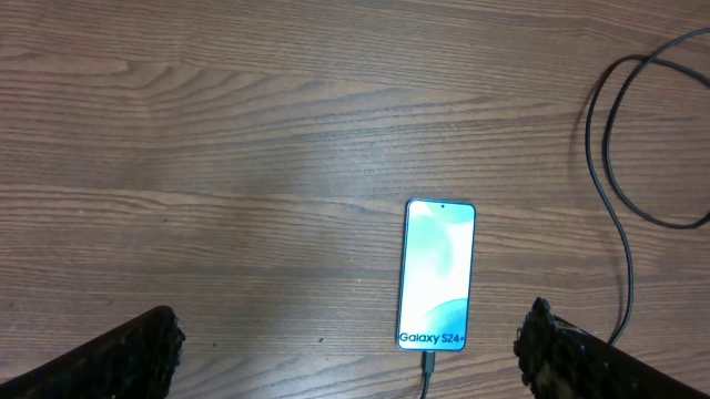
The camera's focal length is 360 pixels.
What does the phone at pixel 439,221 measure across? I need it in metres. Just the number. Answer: 0.076
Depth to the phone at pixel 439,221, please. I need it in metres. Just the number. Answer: 0.378
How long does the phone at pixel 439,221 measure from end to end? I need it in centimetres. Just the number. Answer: 15.7
